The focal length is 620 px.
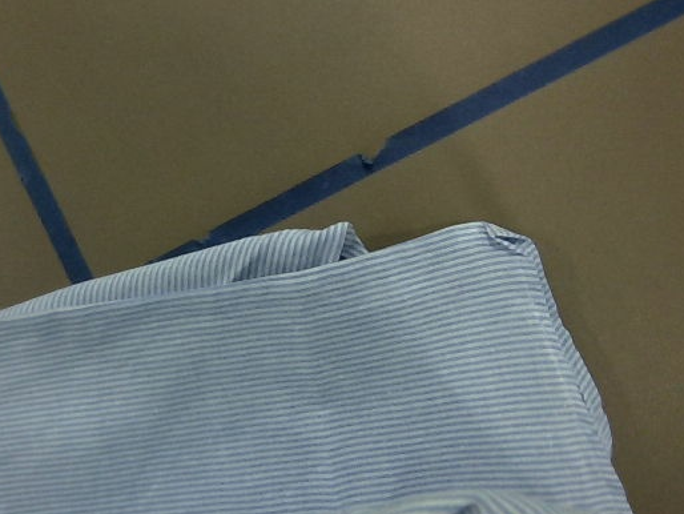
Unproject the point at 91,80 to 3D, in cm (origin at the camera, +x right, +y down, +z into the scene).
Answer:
(-10.4, -7.3, 24.8)

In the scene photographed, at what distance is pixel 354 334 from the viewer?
0.224 metres

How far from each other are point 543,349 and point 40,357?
0.617 feet

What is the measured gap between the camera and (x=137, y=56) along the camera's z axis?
0.806 ft

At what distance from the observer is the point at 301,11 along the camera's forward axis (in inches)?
9.41

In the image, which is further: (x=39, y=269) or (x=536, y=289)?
(x=39, y=269)

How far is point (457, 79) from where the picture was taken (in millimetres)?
235

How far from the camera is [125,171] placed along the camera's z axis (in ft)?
0.810

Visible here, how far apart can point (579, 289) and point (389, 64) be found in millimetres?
111

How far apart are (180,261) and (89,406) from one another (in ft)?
0.218

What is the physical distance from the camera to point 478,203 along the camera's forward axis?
0.235m

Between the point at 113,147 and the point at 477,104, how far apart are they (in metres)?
0.146

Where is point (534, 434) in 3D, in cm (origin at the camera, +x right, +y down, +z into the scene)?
(6.5, 6.0, 21.4)

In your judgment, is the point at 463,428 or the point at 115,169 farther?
the point at 115,169

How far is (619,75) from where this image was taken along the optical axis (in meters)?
0.229

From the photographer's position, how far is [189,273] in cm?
22.9

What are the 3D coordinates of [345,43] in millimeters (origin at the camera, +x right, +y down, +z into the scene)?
(1, -84, 238)

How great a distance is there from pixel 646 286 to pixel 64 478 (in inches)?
9.08

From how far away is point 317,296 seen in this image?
0.225 m

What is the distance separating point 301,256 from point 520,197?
8.5 cm
